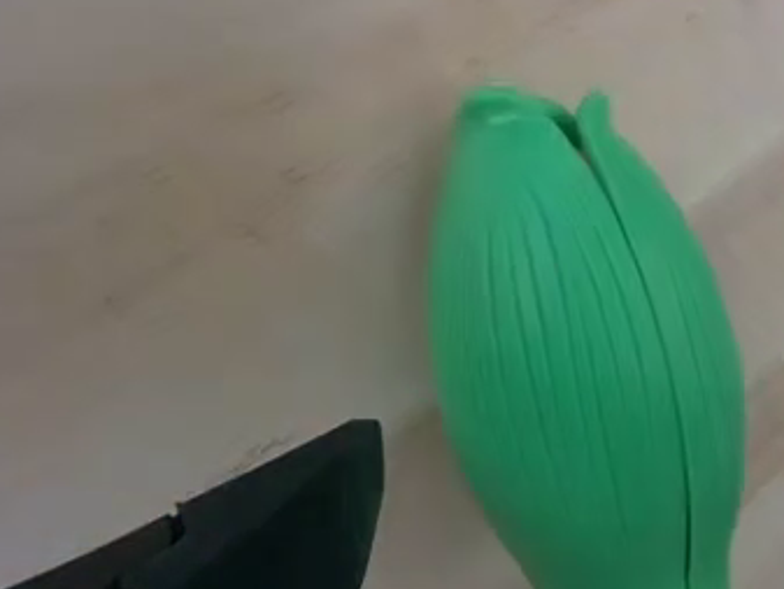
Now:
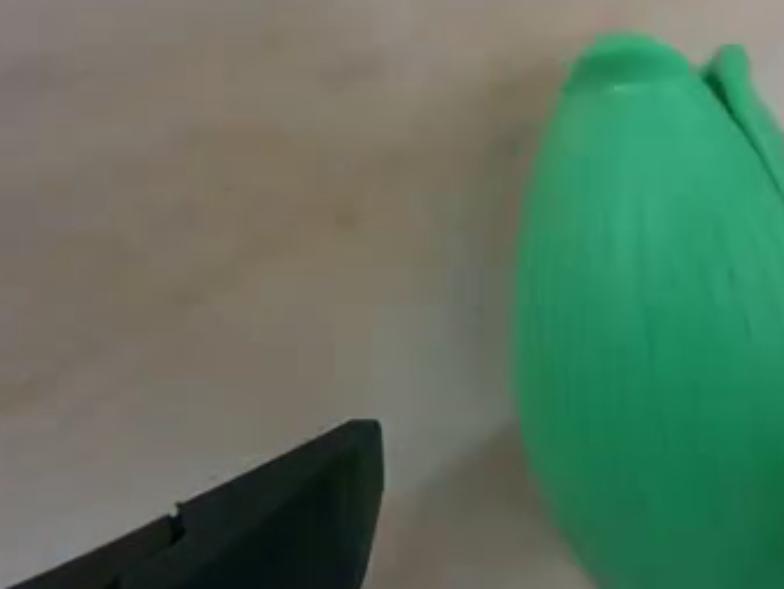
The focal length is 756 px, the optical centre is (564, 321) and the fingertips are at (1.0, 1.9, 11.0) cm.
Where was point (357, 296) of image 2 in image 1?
[280, 298]
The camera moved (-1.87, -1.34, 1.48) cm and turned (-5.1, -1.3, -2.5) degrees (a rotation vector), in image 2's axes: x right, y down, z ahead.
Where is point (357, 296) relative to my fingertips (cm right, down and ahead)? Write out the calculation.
In image 1: (280, 298)
Lens distortion: small
Corrected for the turn = (280, 298) rotated by (5.1, 1.3, 2.5) degrees = (300, 219)
Parallax in y = 219 − 296 = -77 px
Pixels from centre = 219 − 321 = -102 px
Depth = (focal length × move down − pixels from centre × move ahead) / parallax = (756 × (-1.34) − (-102) × 1.48) / (-77) = (-1013.04 − (-150.96)) / (-77) = -862.08 / (-77) = 11.2 cm
Right of the camera = (x − centre x) × depth / focal length = (357 − 564) × 11.2 / 756 = -3.1 cm
Down from the camera = (y − centre y) × depth / focal length = (296 − 321) × 11.2 / 756 = -0.4 cm
Offset = (right, down, depth) − fingertips = (-3.1, -0.4, 11.2) − (1.0, 1.9, 11.0) = (-4.1, -2.3, 0.2) cm
Would the fingertips close on that exact spot? no
